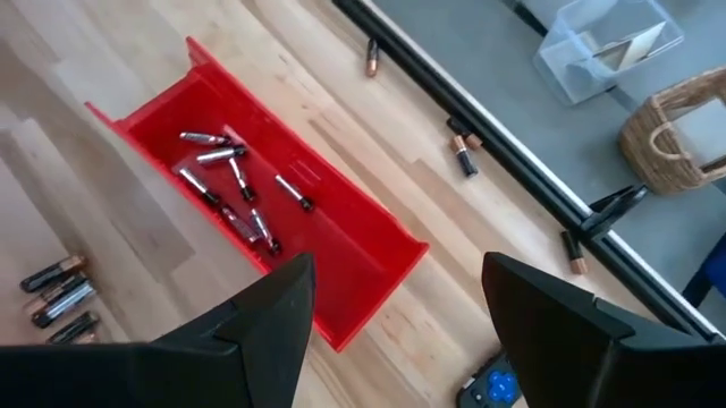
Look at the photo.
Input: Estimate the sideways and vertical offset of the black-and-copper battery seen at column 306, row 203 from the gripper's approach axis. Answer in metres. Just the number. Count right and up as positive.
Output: -0.076, -0.075
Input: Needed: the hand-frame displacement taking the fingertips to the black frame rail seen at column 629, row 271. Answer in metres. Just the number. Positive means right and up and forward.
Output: 0.269, -0.152, 0.251
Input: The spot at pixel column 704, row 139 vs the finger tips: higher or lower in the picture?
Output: higher
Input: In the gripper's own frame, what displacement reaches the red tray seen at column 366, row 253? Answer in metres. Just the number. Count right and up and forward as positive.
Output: -0.015, -0.122, 0.237
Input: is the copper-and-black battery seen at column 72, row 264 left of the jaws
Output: yep
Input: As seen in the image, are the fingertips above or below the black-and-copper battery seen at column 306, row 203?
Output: below
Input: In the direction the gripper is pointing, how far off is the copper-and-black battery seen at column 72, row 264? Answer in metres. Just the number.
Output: 0.196
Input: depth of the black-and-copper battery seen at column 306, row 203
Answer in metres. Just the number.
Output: 0.375
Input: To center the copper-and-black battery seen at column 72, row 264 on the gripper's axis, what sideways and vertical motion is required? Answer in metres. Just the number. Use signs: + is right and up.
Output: -0.283, -0.113
